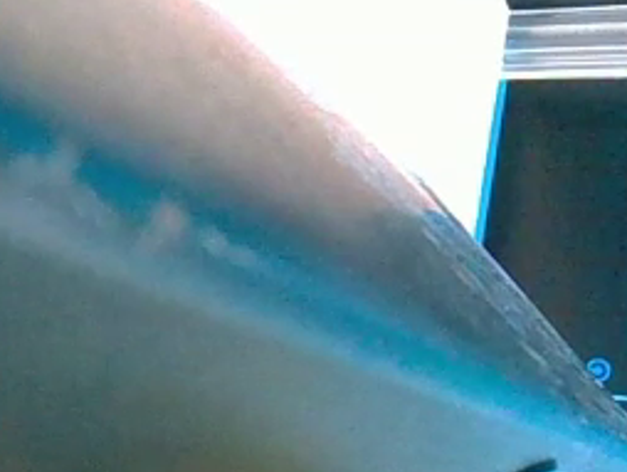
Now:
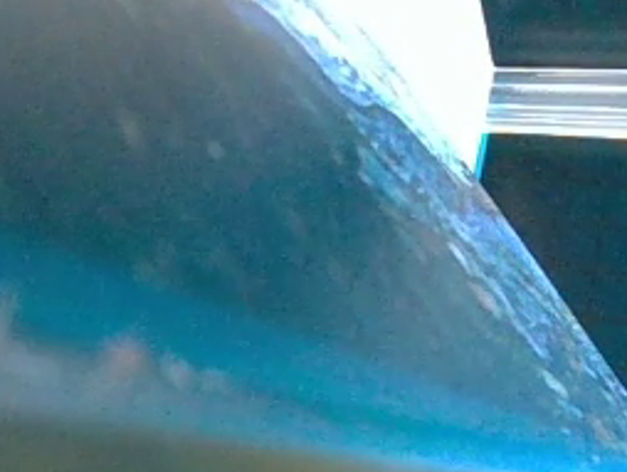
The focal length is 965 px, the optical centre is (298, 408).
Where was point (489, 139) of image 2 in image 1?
[508, 86]
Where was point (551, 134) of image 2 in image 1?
[572, 77]
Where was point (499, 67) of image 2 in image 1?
[515, 10]
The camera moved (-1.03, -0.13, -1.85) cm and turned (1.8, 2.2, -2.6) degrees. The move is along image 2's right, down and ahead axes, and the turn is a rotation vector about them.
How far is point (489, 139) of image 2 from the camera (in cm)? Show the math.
Same point in image 1: (508, 86)
Lens distortion: small
With the camera's turn undone = (508, 86) rotated by (-1.8, -2.2, 2.6) degrees = (481, 131)
Parallax in x = 481 - 489 = -8 px, too small to triangulate
Estimated depth ≈ 79.4 cm
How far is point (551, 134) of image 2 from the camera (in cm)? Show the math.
Same point in image 1: (572, 77)
Lens distortion: small
With the camera's turn undone = (572, 77) rotated by (-1.8, -2.2, 2.6) degrees = (544, 125)
Parallax in y = 125 - 134 = -9 px, too small to triangulate
Estimated depth ≈ 77.5 cm
